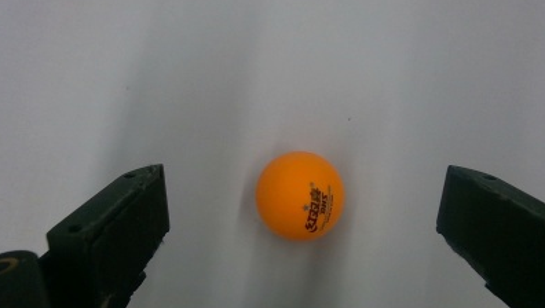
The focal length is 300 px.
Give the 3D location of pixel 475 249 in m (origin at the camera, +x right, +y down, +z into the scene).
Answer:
(0.056, 0.026, 0.080)

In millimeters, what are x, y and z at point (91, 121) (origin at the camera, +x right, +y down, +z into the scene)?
(-106, -19, 176)

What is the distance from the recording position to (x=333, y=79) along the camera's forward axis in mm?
165

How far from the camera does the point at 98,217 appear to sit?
0.062 metres

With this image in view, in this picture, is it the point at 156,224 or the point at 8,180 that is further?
the point at 8,180

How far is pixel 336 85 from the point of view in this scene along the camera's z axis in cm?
16.5

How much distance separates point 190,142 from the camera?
169mm

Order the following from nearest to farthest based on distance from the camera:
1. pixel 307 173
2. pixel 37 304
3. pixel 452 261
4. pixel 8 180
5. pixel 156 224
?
pixel 37 304
pixel 156 224
pixel 307 173
pixel 452 261
pixel 8 180

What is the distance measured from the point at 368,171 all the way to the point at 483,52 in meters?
0.090

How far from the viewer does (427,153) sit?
156mm

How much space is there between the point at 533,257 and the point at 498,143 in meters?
0.110

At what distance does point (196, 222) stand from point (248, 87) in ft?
0.263

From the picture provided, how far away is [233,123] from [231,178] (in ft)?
0.101

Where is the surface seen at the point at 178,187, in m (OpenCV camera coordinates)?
(-0.052, 0.019, 0.166)

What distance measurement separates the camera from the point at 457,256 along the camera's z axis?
148 mm

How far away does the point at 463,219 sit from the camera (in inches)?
3.31

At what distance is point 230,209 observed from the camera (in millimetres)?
162

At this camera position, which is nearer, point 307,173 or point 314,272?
point 307,173

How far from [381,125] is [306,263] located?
3.28 inches

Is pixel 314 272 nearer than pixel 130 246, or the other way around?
pixel 130 246

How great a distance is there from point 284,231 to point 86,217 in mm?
80

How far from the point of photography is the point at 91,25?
0.184 meters

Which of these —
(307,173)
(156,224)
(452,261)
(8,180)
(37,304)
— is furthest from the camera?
(8,180)
